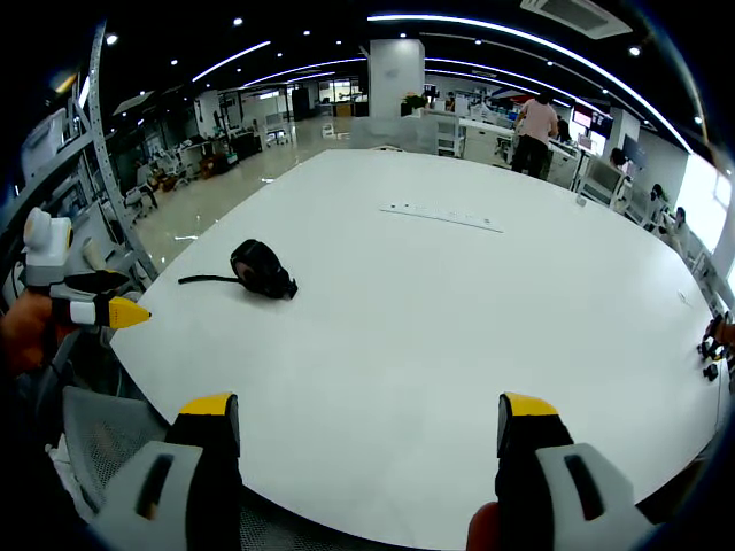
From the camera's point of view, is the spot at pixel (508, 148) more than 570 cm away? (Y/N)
N
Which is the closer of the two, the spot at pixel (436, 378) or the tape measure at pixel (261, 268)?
The nearer one is the spot at pixel (436, 378).
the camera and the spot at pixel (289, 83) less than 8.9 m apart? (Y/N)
Y
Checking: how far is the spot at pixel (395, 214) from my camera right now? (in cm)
Estimated at 54.7 cm.
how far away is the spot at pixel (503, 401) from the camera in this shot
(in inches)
It's roughly 3.7 in from the lens.
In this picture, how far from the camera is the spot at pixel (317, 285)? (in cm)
The camera is 38.4 cm from the spot at pixel (317, 285).
